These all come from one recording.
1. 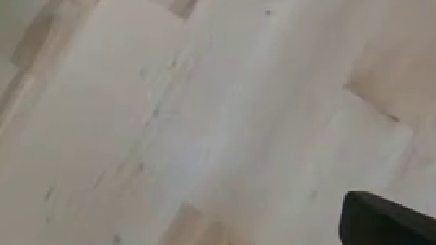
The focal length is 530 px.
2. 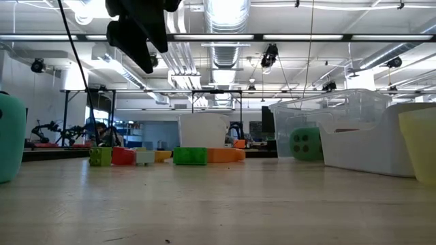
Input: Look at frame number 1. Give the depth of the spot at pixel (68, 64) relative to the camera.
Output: 0.254 metres
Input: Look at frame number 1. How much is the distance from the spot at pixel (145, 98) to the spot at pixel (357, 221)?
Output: 0.169 metres
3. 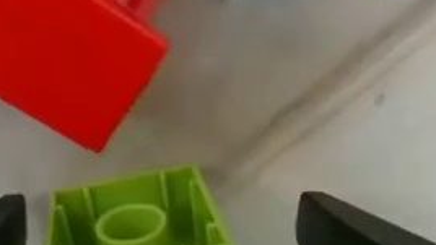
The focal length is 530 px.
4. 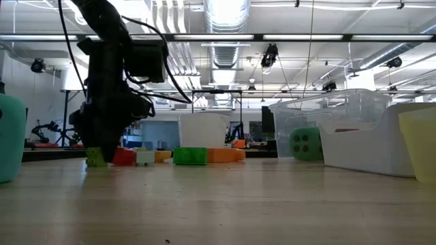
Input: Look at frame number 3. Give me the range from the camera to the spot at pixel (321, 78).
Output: 0.113 metres
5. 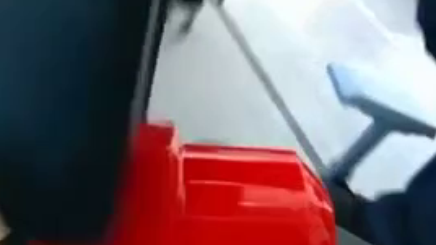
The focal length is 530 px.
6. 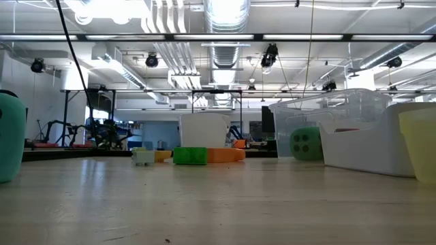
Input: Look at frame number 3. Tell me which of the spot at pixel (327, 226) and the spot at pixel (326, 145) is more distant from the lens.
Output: the spot at pixel (326, 145)
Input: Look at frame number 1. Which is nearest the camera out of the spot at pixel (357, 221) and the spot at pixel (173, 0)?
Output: the spot at pixel (357, 221)
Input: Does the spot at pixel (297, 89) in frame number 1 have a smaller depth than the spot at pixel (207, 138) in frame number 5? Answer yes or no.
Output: yes
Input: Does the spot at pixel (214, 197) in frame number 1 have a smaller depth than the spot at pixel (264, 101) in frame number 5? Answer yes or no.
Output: yes
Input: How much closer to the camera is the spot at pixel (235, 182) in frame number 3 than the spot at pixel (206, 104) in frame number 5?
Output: 2.087 metres
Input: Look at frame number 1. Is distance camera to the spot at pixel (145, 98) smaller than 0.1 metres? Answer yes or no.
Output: no
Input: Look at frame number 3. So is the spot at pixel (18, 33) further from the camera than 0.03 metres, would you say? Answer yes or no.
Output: yes
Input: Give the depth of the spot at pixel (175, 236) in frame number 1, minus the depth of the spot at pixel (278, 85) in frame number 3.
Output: 0.149 metres
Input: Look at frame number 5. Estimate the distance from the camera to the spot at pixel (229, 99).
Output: 2.331 metres
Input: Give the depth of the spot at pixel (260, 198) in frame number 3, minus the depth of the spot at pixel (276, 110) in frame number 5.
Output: -2.354 metres
